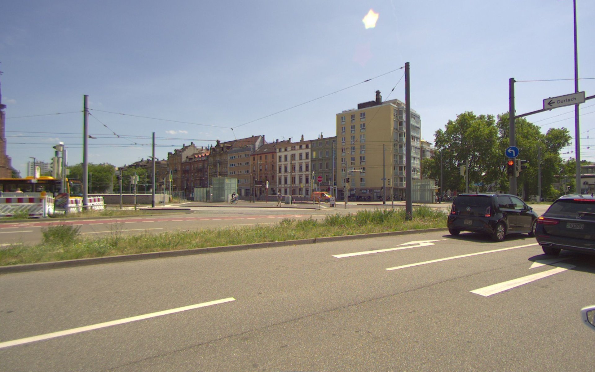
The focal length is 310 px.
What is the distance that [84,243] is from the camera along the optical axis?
6822 mm

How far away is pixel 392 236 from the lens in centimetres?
971

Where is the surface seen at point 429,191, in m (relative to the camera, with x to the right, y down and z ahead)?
(24.54, 0.51, 57.88)

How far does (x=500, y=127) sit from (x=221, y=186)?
64088 millimetres

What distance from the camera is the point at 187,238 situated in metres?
8.14

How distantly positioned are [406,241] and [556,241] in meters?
3.31

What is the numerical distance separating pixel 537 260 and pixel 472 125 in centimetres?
6855

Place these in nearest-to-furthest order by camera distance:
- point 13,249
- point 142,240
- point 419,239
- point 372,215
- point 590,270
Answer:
point 590,270 < point 13,249 < point 142,240 < point 419,239 < point 372,215

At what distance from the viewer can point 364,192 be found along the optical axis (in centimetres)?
7763

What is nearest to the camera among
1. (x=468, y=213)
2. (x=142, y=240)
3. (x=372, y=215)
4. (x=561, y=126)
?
(x=142, y=240)

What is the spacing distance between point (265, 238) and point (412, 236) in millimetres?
4854

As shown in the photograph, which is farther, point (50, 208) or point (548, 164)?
point (548, 164)

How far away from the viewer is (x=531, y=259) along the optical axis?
6.71m

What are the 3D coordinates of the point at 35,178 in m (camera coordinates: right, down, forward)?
(-25.84, -0.92, 29.81)

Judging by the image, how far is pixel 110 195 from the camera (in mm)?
41778

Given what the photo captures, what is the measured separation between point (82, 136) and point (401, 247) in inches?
782

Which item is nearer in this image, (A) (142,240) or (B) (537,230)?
(B) (537,230)

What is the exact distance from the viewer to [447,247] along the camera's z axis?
800cm

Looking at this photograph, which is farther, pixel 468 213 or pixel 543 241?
pixel 468 213

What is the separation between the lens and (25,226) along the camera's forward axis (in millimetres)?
11665

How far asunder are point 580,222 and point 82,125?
76.6ft

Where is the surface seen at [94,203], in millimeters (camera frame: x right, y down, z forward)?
(-13602, 992, 20202)

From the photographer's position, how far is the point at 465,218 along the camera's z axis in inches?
394
